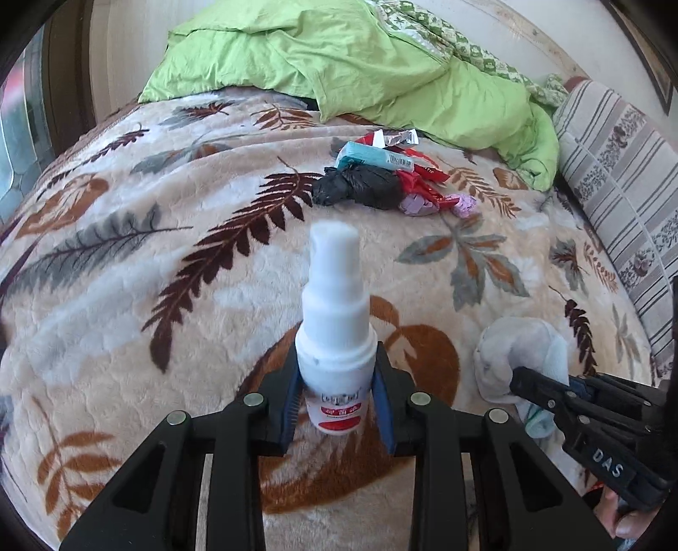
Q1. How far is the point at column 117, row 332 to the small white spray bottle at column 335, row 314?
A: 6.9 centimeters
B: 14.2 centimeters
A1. B: 14.2 centimeters

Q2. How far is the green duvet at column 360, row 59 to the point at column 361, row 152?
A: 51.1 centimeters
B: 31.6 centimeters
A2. B: 31.6 centimeters

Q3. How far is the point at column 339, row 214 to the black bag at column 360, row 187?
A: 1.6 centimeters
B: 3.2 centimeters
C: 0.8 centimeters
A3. B: 3.2 centimeters

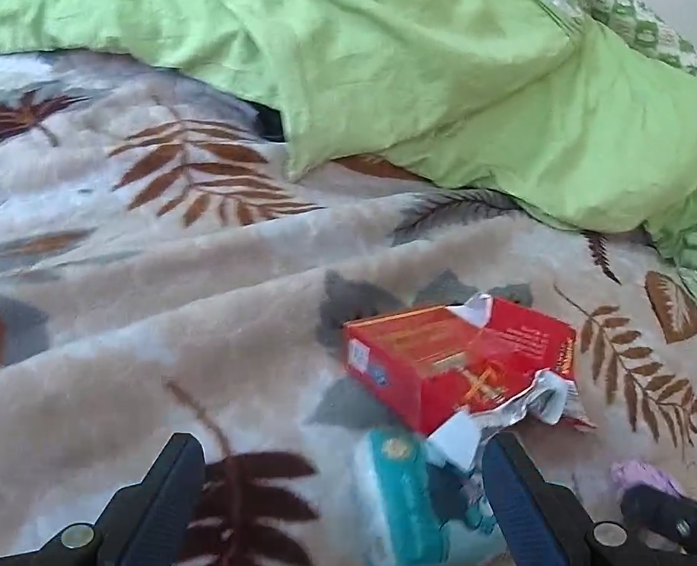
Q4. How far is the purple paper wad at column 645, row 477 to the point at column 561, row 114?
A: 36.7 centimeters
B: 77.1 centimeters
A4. A: 36.7 centimeters

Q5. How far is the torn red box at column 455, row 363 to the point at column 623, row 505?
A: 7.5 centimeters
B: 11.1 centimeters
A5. B: 11.1 centimeters

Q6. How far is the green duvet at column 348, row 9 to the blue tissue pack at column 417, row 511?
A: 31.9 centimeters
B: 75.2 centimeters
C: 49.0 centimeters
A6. A: 31.9 centimeters

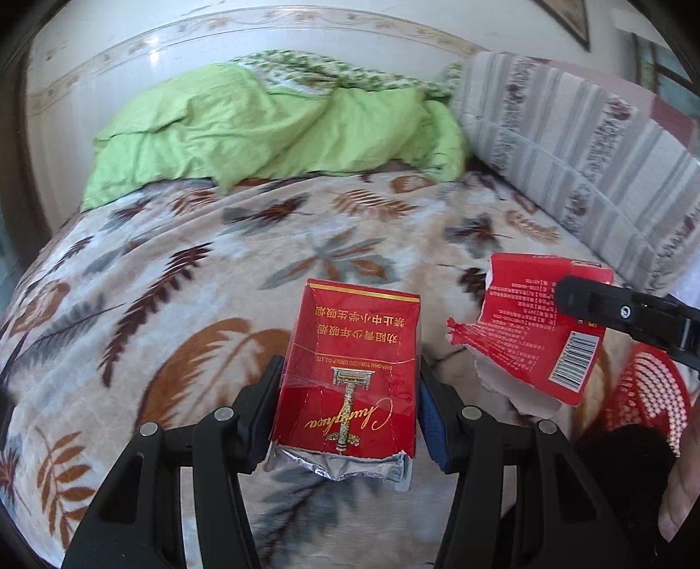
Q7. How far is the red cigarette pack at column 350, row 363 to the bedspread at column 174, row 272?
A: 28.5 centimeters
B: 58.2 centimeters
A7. A: 28.5 centimeters

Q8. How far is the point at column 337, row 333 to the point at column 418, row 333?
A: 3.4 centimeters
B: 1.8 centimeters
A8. A: 3.4 centimeters

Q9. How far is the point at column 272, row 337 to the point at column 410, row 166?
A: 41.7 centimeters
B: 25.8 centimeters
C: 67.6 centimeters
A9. C: 67.6 centimeters

